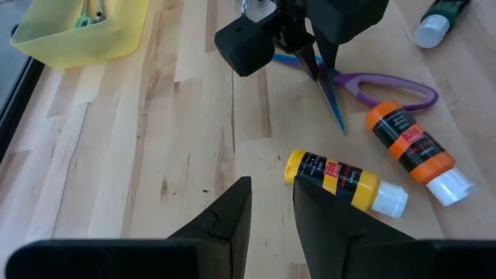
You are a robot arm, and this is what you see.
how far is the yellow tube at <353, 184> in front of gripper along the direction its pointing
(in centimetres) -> 8.4 centimetres.
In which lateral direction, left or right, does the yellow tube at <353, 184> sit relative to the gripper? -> Right.
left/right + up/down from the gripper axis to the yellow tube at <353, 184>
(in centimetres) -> Right by 7.4 centimetres, down by 4.8 centimetres.
